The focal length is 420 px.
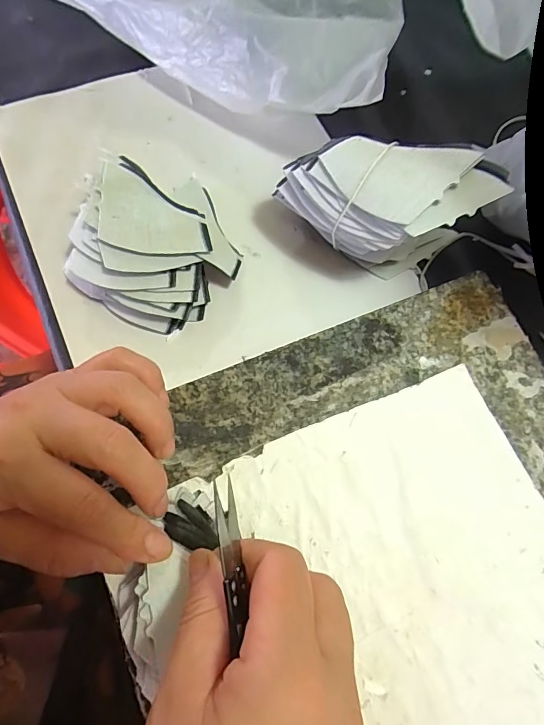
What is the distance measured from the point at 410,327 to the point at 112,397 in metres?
0.191

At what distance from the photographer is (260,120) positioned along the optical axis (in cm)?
33.8

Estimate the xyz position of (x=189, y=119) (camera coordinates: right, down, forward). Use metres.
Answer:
(-0.072, -0.211, 0.363)

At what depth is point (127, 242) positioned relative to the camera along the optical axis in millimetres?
274

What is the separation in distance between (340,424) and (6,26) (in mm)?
471

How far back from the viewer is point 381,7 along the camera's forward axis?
0.999 feet

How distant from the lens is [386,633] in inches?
8.95

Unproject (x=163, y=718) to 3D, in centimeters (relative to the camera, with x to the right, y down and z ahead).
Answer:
(-3.4, 11.2, 13.1)

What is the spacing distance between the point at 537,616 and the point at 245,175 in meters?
0.363

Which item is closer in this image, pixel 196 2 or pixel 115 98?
pixel 196 2

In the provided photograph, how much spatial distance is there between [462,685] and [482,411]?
0.151m

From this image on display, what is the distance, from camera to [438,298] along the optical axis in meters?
0.284

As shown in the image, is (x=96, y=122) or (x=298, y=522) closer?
(x=298, y=522)

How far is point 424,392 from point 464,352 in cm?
4.0

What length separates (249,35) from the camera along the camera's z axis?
0.298 m

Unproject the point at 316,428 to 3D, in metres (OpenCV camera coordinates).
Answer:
(0.028, 0.041, 0.258)

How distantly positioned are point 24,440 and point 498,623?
0.261 meters

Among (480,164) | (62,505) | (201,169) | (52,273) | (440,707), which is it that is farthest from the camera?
(201,169)

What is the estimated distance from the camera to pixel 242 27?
11.66 inches

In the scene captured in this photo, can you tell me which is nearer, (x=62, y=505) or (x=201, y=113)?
(x=62, y=505)

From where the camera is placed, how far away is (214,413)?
0.260 metres

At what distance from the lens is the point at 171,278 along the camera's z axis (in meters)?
0.284

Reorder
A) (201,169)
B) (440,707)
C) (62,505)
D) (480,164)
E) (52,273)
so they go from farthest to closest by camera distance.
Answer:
(201,169)
(52,273)
(480,164)
(440,707)
(62,505)
